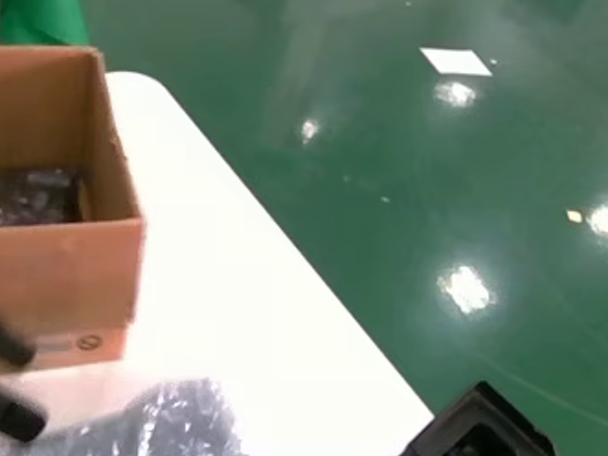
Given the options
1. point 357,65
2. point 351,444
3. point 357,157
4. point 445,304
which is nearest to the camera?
point 351,444

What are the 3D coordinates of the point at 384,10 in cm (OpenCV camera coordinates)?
(34.0, -91.9, 299.7)

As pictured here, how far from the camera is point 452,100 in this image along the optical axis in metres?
2.59

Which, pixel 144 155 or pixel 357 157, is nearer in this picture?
pixel 144 155

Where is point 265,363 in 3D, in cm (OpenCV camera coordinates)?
(-3.5, 12.0, 65.4)

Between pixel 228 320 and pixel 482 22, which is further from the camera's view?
pixel 482 22

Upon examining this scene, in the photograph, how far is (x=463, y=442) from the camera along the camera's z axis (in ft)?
1.60

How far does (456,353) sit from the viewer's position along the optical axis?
173.5 cm

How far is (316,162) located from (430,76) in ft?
2.61

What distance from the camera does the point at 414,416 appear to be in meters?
0.66

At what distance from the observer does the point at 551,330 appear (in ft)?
6.16

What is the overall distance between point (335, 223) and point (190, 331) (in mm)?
1314

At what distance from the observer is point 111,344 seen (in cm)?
59.1

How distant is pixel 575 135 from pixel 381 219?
1034 mm

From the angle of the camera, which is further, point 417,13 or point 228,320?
point 417,13

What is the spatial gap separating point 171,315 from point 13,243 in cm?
22.1

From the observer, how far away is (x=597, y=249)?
2174 millimetres

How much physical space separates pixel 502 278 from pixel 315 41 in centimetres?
117.9

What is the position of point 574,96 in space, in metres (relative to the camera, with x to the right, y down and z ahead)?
(1.068, -0.522, 2.854)

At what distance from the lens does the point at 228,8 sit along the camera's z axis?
267.8 centimetres

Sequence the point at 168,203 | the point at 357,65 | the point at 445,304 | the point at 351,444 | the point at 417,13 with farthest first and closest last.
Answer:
the point at 417,13 > the point at 357,65 > the point at 445,304 > the point at 168,203 > the point at 351,444

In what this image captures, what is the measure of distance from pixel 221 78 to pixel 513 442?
1984 millimetres

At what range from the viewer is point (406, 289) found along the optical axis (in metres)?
1.84
